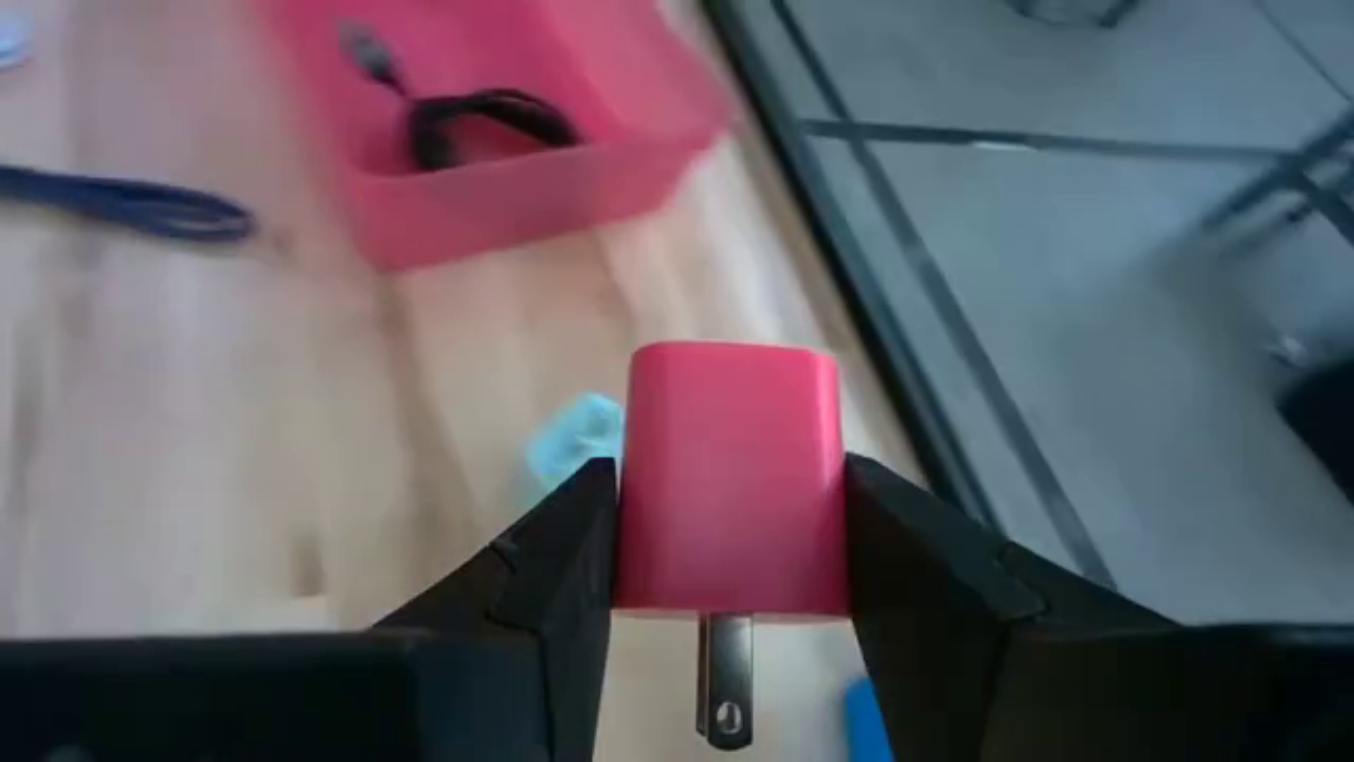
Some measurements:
Need depth of the pink cube from the camera. Measure in inches.
3.7 in

How wide does the hand have to open to take the pink cube in inches?
1.2 in

